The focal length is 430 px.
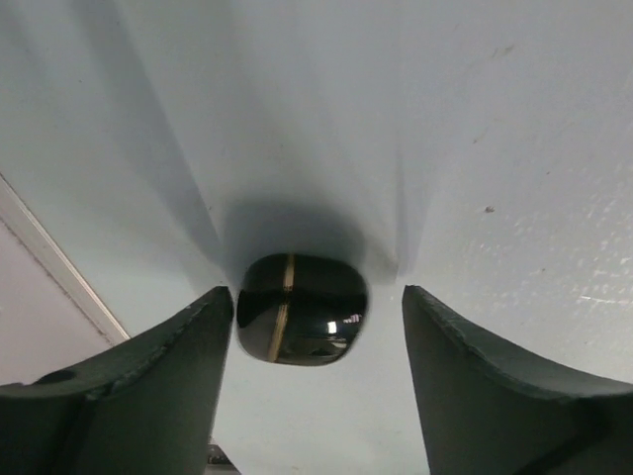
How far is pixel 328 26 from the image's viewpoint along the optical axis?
0.292ft

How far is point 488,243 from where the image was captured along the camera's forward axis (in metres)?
0.139

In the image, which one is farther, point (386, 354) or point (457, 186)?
point (386, 354)

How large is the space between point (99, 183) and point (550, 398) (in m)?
0.123

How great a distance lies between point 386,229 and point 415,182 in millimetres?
21

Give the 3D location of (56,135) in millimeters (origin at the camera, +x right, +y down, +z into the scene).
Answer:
(-69, -27, 113)

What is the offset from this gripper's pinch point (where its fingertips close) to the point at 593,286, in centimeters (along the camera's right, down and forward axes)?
(10.3, -0.1, 0.7)

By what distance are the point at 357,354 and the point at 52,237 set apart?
13.6 centimetres

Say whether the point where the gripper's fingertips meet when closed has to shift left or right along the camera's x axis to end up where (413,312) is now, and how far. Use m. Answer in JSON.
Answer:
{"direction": "right", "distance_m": 0.030}

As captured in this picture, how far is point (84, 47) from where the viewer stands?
0.310ft

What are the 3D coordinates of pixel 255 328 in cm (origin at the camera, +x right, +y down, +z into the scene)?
(-2.0, 3.0, 14.0)

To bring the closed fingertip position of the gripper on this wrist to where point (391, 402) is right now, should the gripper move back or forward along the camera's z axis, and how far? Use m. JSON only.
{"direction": "forward", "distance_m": 0.101}

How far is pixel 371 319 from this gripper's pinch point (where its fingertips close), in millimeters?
40

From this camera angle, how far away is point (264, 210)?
0.131 meters

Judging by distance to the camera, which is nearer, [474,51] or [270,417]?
[474,51]

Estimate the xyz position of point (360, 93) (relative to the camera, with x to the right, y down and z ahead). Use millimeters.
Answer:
(10, -34, 100)

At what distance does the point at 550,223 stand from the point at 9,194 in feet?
0.550

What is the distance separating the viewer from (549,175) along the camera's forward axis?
117 mm

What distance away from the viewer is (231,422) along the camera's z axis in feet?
0.945

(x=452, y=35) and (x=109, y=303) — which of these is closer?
(x=452, y=35)

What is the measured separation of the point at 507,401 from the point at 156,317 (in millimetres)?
155

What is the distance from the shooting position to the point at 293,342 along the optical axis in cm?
13.9

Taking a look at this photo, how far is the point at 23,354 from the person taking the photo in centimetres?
22.4

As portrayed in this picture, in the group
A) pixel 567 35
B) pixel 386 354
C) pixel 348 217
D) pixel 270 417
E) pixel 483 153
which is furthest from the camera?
pixel 270 417

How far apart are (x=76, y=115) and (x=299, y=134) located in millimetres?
56

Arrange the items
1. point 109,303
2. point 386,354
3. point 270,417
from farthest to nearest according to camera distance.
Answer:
point 270,417 → point 386,354 → point 109,303

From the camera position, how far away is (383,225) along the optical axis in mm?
134
